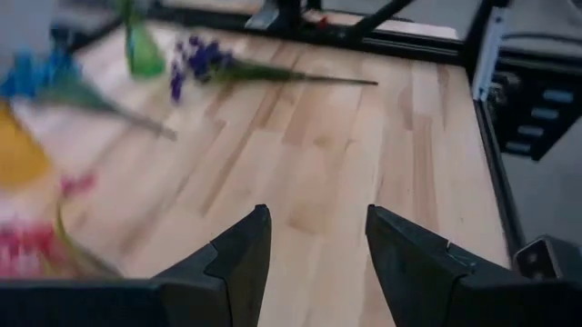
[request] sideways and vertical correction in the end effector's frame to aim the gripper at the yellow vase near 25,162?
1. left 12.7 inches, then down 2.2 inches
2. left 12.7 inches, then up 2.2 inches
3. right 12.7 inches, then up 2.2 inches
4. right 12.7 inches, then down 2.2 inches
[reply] 1. left 12.7 inches, then down 2.2 inches
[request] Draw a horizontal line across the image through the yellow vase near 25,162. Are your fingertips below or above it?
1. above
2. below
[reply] 2. below
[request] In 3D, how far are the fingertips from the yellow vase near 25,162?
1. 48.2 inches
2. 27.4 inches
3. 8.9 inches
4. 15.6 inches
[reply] 4. 15.6 inches
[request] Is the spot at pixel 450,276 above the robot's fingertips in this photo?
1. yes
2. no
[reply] 2. no
